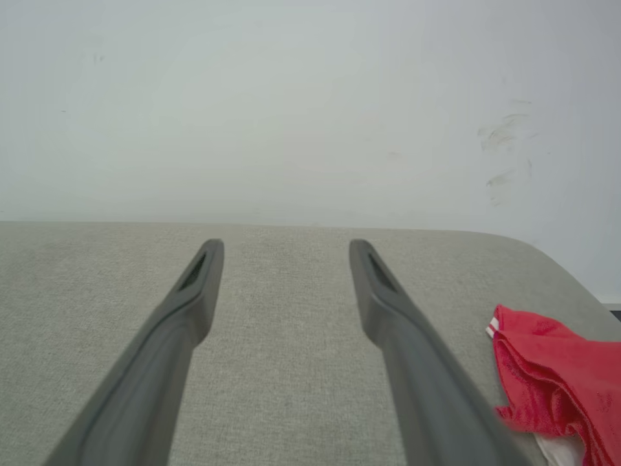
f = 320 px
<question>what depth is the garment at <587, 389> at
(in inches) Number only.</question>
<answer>8.6</answer>
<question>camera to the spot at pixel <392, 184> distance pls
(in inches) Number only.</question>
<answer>25.2</answer>
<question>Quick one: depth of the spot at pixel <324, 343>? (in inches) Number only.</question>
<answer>11.3</answer>
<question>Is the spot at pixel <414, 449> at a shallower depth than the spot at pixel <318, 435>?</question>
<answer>yep</answer>
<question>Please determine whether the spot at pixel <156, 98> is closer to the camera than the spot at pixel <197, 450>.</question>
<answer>nope</answer>
